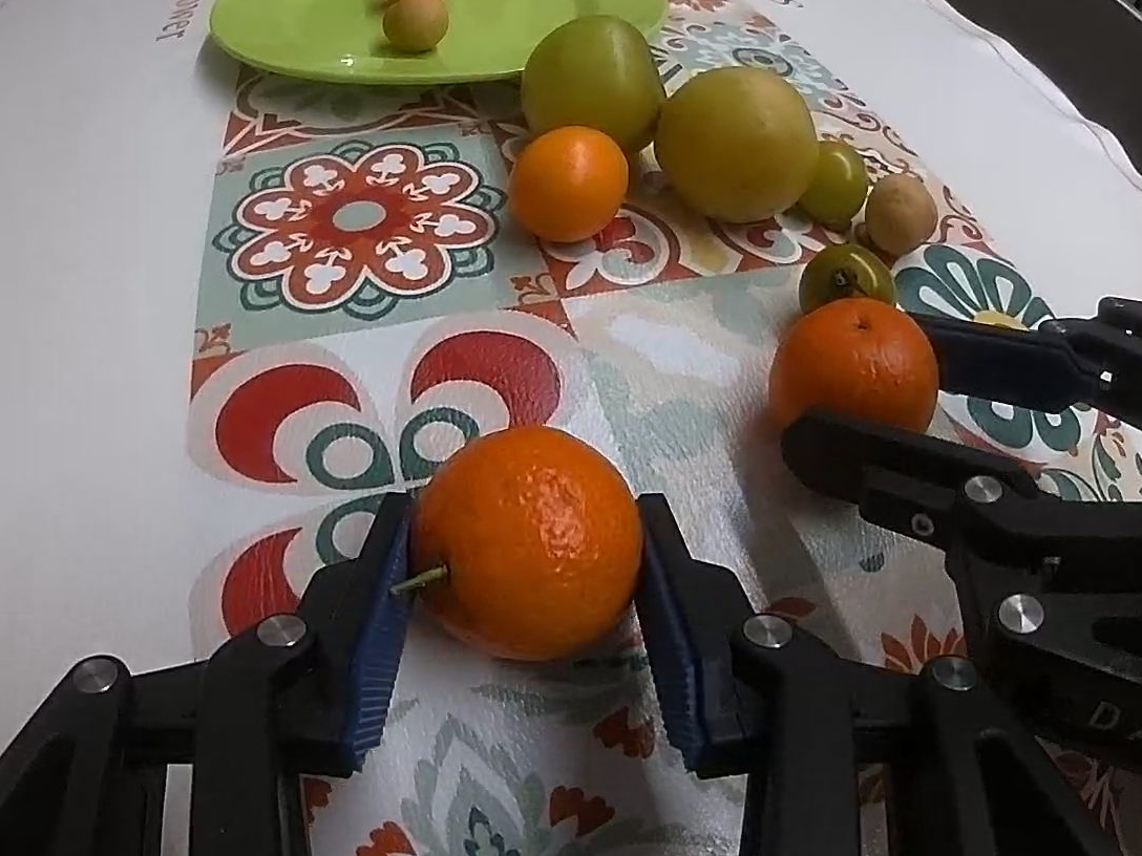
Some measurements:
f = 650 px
Tell me the distance between the camera and the orange at (532,526). (Unit: cm)

9.6

Determine the physical width of the orange at (532,526). (Unit: cm)

3.8

